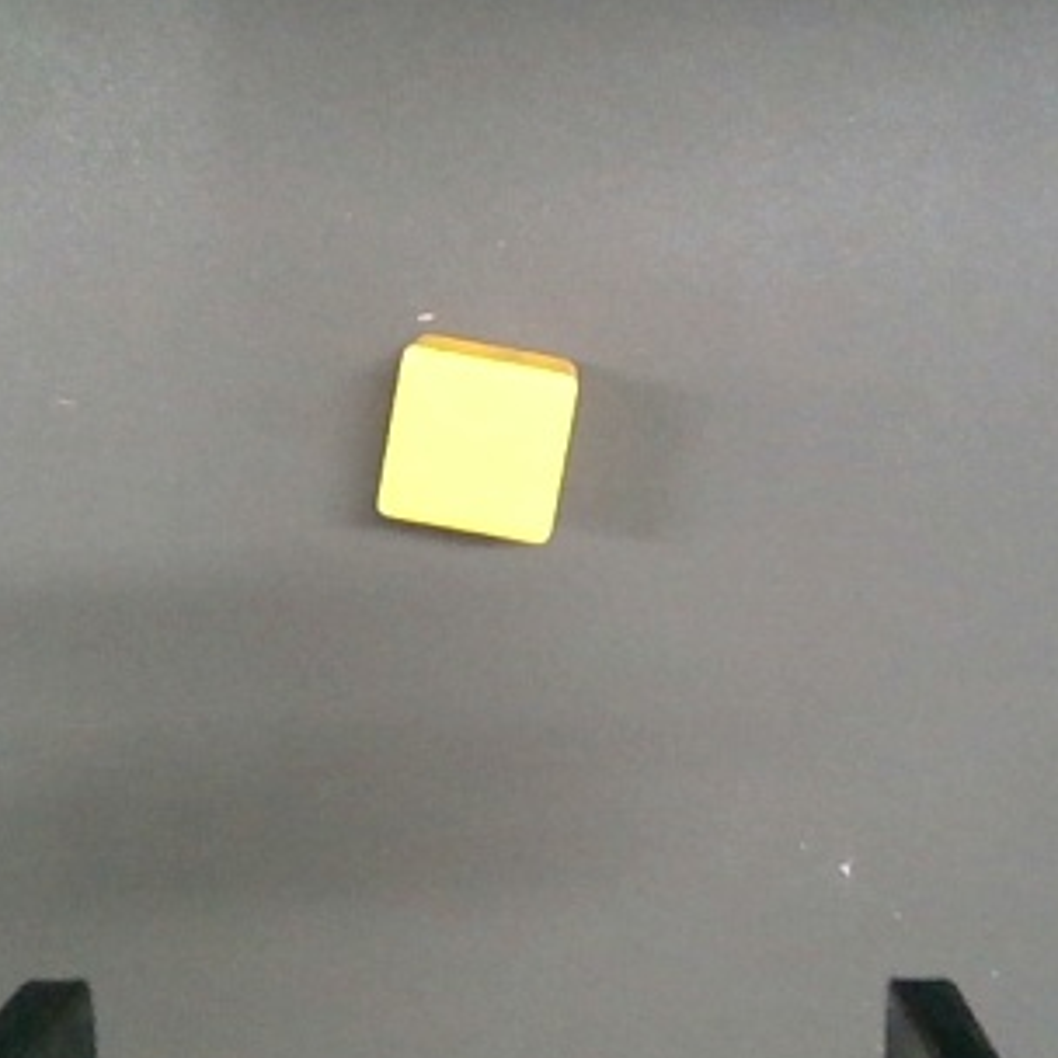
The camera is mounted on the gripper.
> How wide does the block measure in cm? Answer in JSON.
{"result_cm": 4.9}
